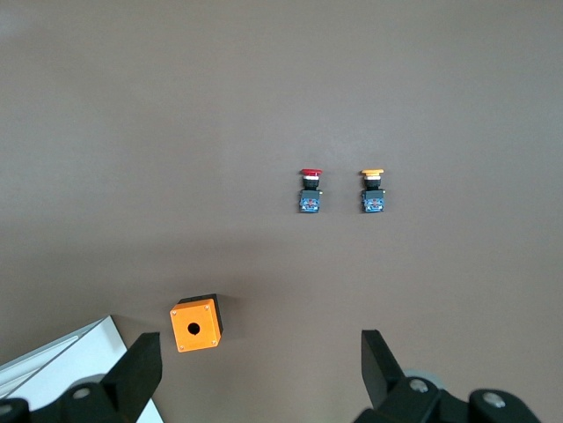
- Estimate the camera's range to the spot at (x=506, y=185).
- 63.3 centimetres
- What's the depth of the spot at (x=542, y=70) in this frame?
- 61.4 centimetres
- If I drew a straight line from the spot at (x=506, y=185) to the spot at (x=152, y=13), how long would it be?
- 72.1 centimetres
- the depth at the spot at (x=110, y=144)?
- 62.7 centimetres
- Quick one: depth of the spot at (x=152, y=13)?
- 60.6 centimetres
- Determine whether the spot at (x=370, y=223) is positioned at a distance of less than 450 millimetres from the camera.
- no
